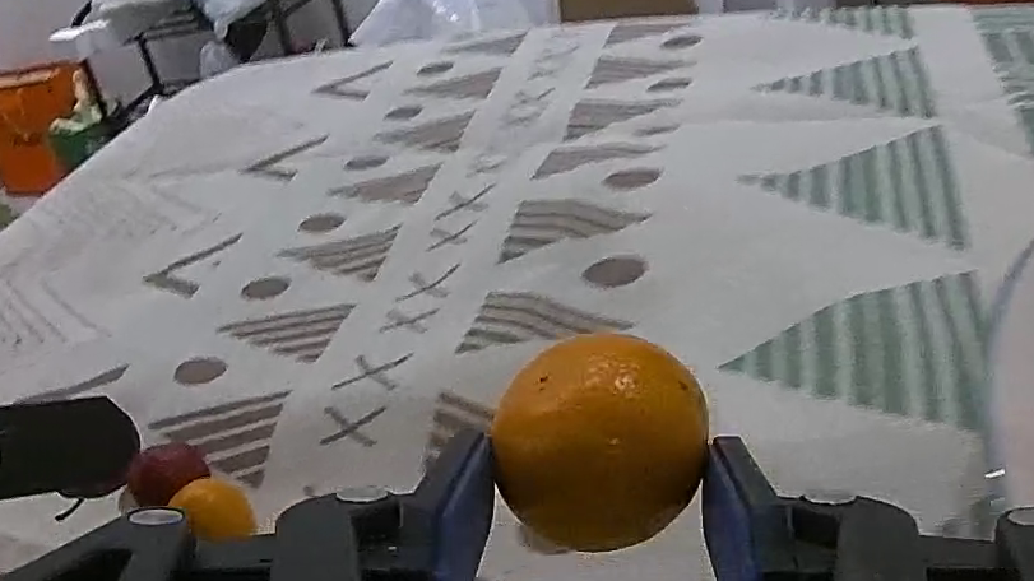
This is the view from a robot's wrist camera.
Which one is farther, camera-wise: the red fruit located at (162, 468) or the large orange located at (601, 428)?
the red fruit
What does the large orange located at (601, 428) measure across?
about 2.9 centimeters
